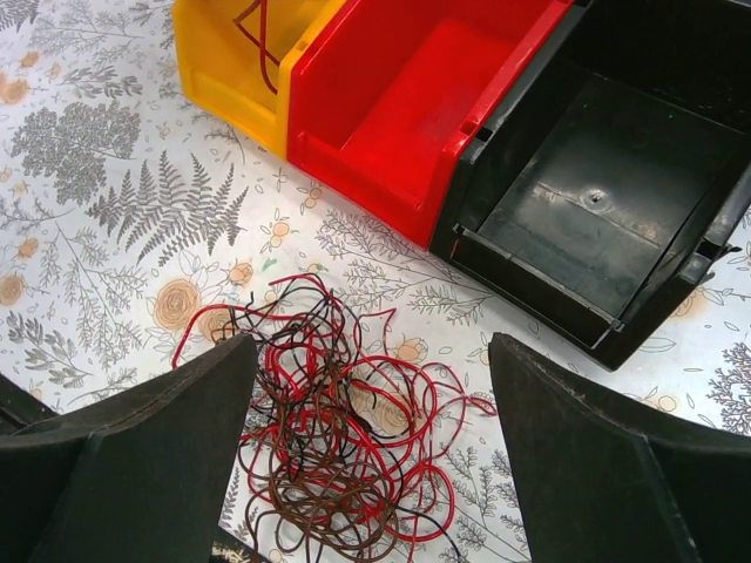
> The black plastic bin at <599, 196> doesn't move. Which direction in the frame, up or down, does the red plastic bin at <397, 85> have to travel to reach it?
Down
> The red plastic bin at <397, 85> is where the yellow bin at <238, 82> has to end up. Which way does it move, left or right?
Right
> Relative to the black plastic bin at <599, 196>, tell me if the yellow bin at <238, 82> is right or left in the image.
Left
> Answer down or up: on screen, which way is the yellow bin at <238, 82> from the black plastic bin at <599, 196>?
Up
